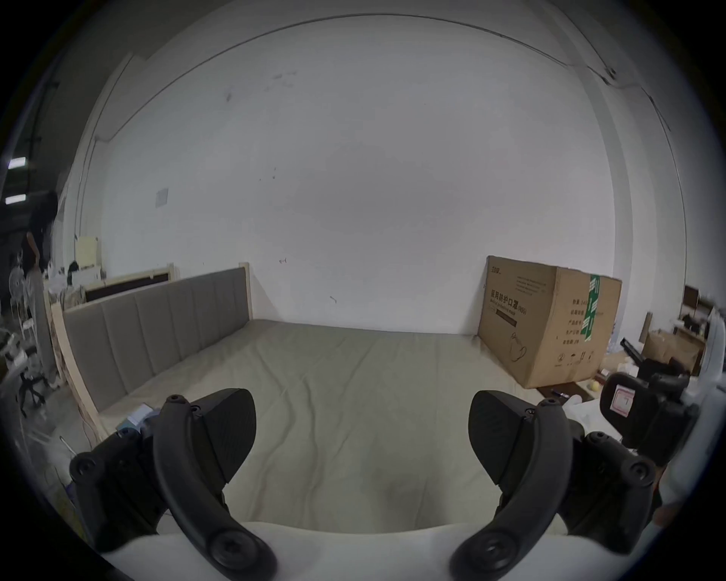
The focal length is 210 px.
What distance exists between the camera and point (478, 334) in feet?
4.059

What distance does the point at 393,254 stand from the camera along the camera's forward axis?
1.217 meters

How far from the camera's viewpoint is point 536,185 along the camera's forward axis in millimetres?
1001

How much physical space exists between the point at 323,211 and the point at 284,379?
93.5 centimetres

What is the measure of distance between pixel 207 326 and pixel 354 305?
84.5 centimetres

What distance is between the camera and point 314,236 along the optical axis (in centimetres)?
124.0

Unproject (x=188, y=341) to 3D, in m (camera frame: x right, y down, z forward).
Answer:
(-0.822, 0.235, 0.776)

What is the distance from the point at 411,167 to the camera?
1.100 meters

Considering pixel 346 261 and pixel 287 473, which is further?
pixel 346 261

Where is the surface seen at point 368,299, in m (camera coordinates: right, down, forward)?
(0.030, 0.047, 1.282)

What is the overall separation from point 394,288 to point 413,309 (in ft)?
0.567

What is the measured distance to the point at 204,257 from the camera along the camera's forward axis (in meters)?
1.342

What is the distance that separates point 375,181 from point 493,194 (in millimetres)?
724

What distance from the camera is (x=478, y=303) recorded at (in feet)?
3.989

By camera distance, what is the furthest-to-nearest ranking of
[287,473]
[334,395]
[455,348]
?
[455,348] > [334,395] > [287,473]

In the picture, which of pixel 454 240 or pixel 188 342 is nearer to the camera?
pixel 188 342

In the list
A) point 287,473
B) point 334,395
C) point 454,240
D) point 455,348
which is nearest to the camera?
point 287,473

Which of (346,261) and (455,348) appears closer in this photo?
(455,348)

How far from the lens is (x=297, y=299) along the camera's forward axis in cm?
132.9

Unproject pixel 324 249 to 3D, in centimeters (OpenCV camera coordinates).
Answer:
(-23.1, -24.8, 125.1)

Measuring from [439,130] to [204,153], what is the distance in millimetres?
1754

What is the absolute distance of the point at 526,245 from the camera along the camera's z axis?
110.3 cm

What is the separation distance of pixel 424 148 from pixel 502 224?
0.663 meters
